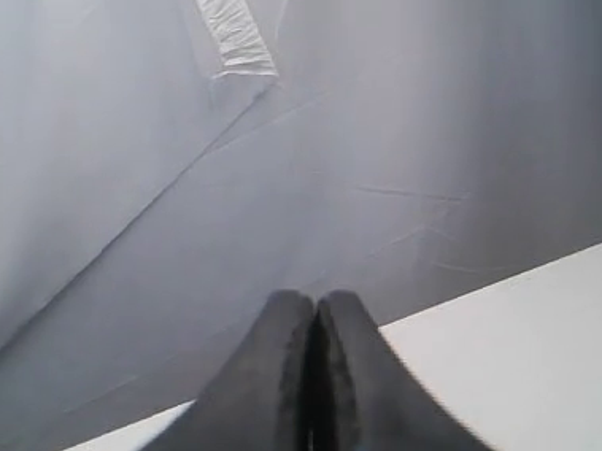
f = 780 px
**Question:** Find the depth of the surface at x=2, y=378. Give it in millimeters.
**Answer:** 1170 mm from the camera.

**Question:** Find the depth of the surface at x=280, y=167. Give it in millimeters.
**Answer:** 1113 mm from the camera.

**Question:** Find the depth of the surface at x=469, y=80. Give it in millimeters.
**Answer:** 1081 mm from the camera.

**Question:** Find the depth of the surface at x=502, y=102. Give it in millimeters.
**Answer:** 1087 mm from the camera.

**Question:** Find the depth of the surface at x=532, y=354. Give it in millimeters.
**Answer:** 576 mm from the camera.

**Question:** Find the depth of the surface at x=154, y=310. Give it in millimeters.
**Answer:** 1156 mm from the camera.

